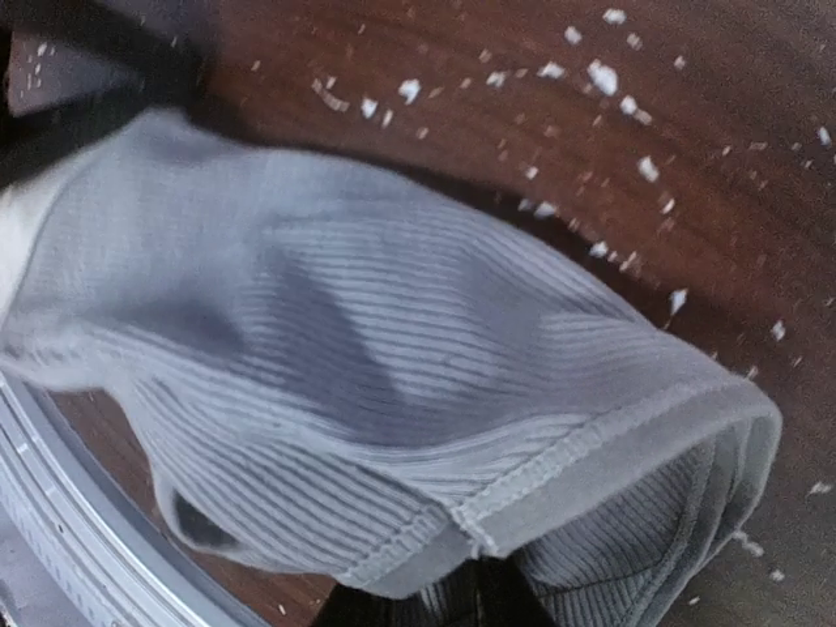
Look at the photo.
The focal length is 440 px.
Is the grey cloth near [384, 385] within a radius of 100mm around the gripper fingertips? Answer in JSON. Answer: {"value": true}
